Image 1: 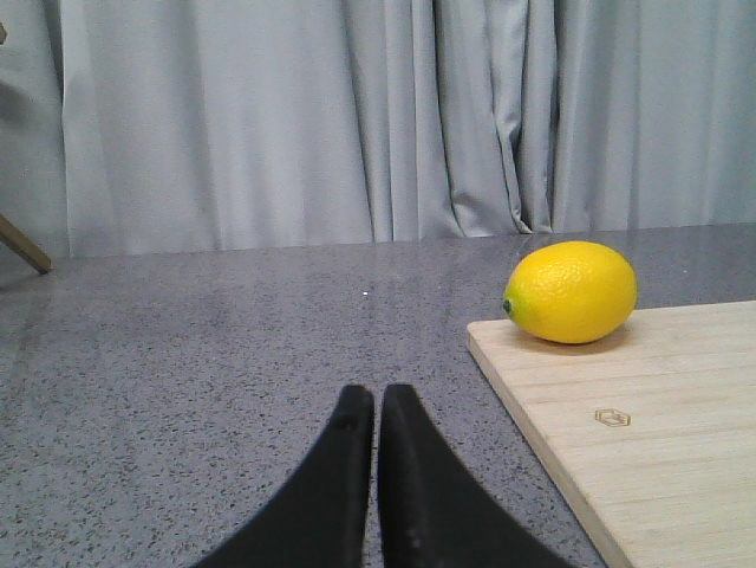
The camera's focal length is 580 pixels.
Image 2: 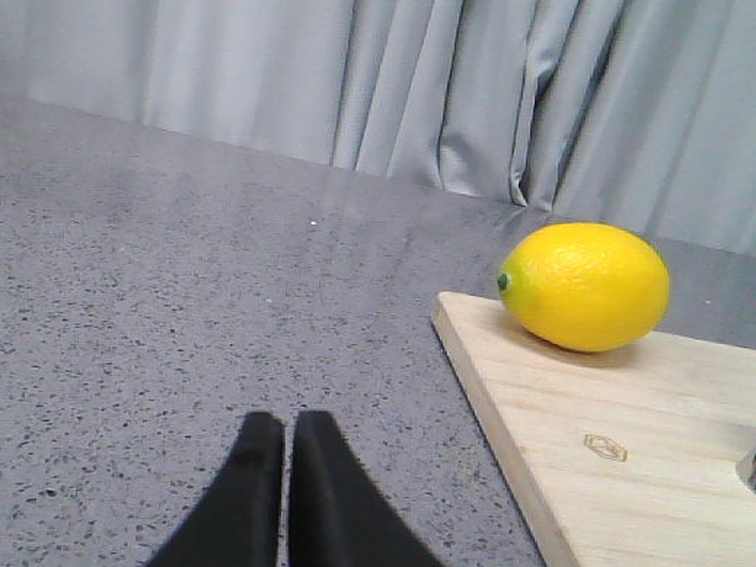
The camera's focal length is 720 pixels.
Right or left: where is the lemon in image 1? Right
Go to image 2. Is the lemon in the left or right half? Right
